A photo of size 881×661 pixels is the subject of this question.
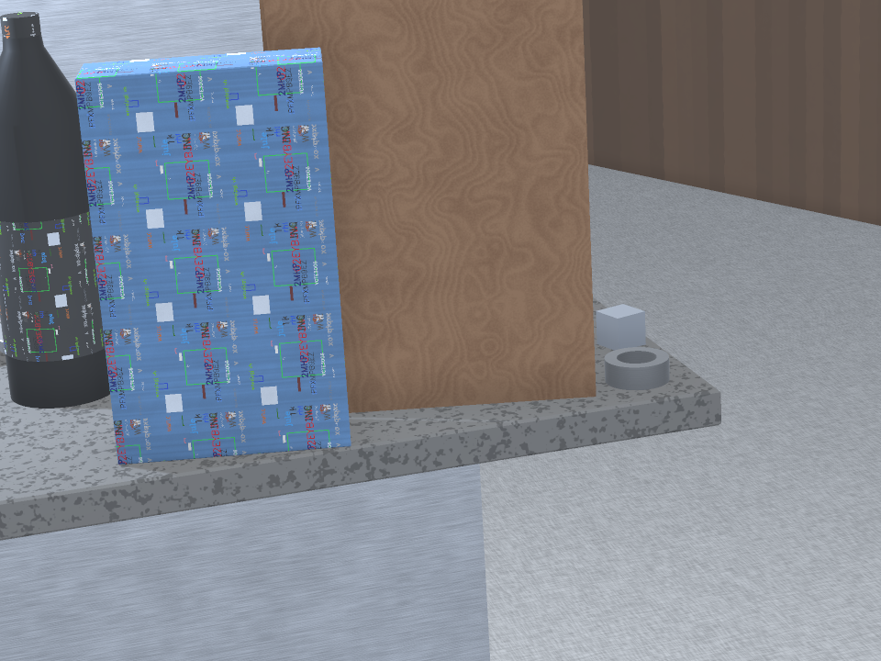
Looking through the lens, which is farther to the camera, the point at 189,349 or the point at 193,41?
the point at 193,41

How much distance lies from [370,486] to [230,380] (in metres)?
0.845

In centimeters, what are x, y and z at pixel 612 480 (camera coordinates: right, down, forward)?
(33.5, 29.2, 388.6)

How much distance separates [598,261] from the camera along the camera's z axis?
538.3 centimetres

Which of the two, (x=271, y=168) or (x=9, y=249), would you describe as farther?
(x=9, y=249)

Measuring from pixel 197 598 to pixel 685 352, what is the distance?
8.186 feet

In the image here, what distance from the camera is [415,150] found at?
59.03 inches

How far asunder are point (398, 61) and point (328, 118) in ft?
0.224

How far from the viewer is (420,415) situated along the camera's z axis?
1.546 metres

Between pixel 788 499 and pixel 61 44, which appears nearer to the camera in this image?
pixel 61 44

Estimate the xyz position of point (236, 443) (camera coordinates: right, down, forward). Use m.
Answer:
(-0.152, 0.084, 1.481)

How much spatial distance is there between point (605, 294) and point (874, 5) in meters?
1.136

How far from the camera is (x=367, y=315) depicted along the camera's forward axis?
60.50 inches

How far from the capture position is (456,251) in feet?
5.000

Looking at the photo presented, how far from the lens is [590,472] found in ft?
12.905

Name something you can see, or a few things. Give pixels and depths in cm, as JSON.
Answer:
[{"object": "bottle", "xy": [45, 231], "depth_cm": 156.7}]

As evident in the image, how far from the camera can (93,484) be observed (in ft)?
4.743

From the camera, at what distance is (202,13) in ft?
6.863
